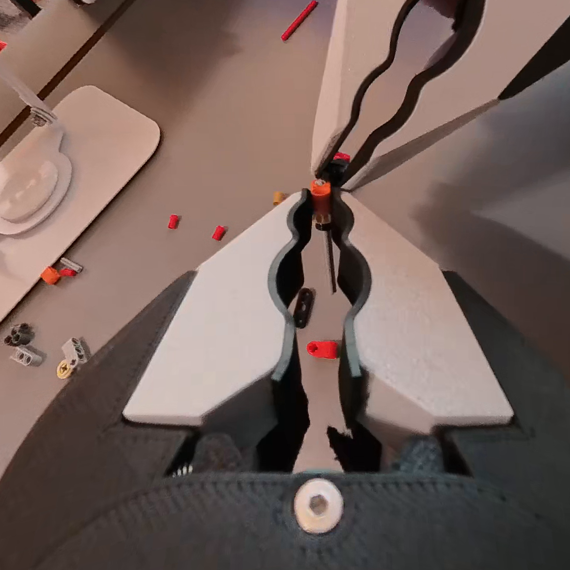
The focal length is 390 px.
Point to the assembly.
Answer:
[339,160]

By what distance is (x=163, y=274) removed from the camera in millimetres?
281

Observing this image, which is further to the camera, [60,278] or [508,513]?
[60,278]

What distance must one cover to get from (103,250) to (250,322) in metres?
0.266

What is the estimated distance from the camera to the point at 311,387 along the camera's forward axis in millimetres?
215

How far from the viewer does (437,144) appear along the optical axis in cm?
22.9

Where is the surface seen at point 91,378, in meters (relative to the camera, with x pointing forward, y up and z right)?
(0.076, -0.016, -0.034)

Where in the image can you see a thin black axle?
(330, 261)

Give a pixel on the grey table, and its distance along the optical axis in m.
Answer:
(209, 72), 0.340 m

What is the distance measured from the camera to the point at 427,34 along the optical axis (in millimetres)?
259

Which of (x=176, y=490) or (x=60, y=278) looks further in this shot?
(x=60, y=278)

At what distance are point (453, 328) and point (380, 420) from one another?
0.077 feet

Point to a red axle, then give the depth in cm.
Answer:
(298, 20), 31.2 cm

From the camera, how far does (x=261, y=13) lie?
13.44 inches

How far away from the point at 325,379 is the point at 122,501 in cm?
16.4

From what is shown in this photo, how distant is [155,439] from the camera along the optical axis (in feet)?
0.217

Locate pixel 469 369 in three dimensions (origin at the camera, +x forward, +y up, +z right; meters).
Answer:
(0.071, -0.015, 0.034)

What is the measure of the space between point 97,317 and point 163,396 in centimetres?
24.5

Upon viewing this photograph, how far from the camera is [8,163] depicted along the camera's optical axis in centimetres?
40.0

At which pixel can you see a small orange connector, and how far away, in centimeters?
(320,192), 13.3 centimeters

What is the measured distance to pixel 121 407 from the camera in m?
0.071
